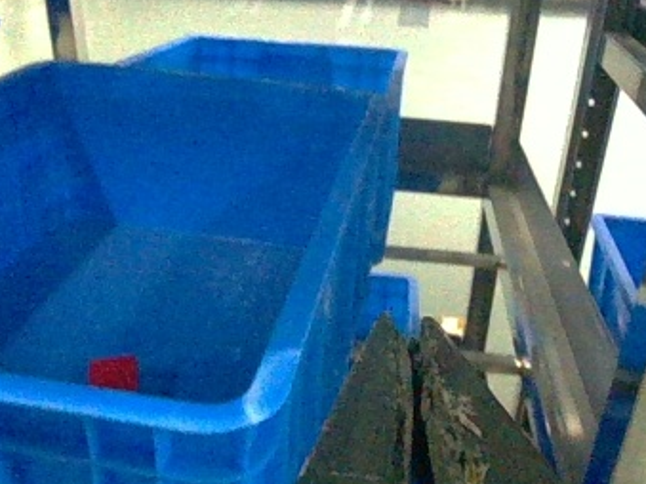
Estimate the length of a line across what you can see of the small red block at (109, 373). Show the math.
Physical span ≈ 3.2 cm
Edge pixels: (88, 373), (138, 373)
Span in the image = 138 − 88 = 50 px
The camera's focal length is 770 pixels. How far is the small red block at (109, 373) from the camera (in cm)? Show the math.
Depth = focal length × physical span ÷ span in the image = 770 × 3.2 ÷ 50 = 49.3 cm
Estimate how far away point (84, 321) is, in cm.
61.2
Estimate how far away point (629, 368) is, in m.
0.381
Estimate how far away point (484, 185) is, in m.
1.075
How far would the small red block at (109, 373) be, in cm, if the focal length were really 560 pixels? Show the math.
Depth = focal length × physical span ÷ span in the image = 560 × 3.2 ÷ 50 = 35.8 cm
